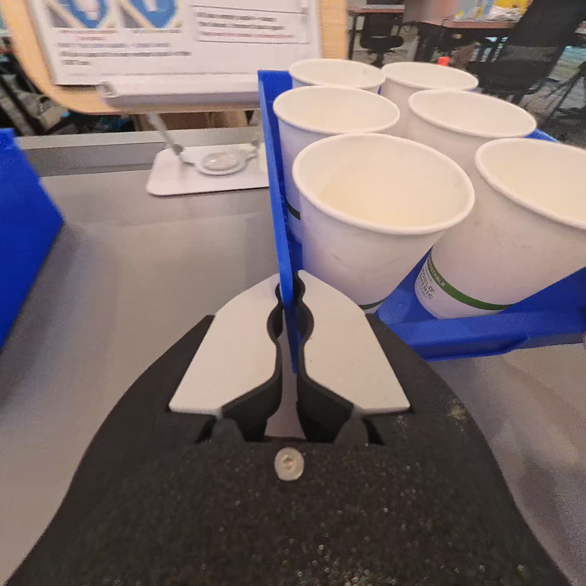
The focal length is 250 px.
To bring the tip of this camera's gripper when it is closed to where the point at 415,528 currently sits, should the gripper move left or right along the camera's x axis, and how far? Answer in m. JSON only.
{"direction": "right", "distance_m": 0.022}

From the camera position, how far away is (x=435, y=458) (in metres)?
0.053

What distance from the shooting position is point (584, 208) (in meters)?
0.127

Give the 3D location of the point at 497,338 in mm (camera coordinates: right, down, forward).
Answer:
(114, 25, 137)

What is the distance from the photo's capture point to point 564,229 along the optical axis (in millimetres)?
110

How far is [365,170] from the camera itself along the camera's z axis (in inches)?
5.98

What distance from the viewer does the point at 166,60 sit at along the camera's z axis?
0.259 meters

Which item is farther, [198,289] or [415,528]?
[198,289]

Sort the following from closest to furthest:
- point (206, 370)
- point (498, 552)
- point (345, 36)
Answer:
1. point (498, 552)
2. point (206, 370)
3. point (345, 36)

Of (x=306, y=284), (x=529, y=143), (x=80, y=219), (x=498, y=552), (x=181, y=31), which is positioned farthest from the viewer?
(x=80, y=219)

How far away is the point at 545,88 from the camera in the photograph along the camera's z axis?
330.3cm

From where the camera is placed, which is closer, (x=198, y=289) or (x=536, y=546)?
(x=536, y=546)

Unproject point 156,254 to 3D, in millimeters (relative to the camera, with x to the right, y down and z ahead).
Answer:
(-162, -46, 292)

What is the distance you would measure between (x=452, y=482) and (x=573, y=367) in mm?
269

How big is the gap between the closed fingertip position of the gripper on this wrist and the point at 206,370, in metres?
0.082

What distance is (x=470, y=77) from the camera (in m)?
0.227

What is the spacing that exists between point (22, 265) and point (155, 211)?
15.3 centimetres

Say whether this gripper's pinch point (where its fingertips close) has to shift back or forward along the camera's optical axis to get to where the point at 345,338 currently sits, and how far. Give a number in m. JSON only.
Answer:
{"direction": "back", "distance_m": 0.059}

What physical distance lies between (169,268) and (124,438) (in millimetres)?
251

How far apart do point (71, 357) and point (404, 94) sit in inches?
14.57

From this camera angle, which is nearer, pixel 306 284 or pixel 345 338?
pixel 345 338

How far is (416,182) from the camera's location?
0.467 ft

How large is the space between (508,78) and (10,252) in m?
3.199

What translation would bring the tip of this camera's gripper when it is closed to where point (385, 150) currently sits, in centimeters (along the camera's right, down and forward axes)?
(5.6, -7.5, 0.1)

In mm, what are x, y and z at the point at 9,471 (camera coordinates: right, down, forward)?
(-186, 118, 162)

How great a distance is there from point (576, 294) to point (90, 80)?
463 mm

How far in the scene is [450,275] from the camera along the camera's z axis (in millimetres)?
164
